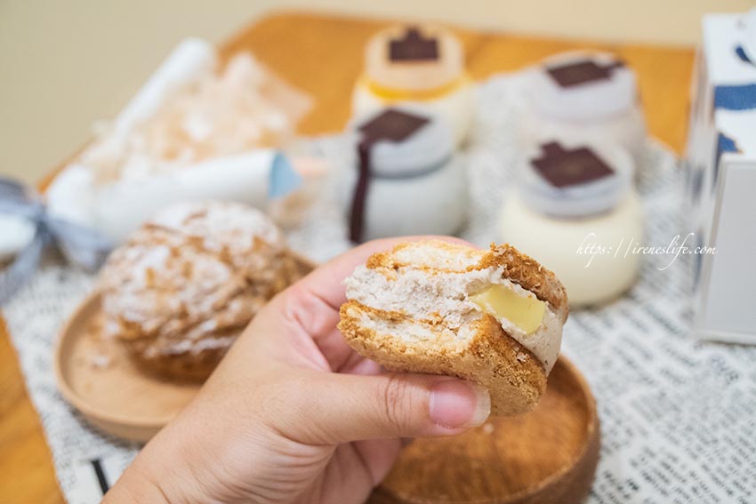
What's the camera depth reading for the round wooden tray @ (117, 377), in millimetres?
518
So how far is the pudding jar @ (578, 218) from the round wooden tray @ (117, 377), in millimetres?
223
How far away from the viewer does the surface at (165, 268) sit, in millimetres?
502
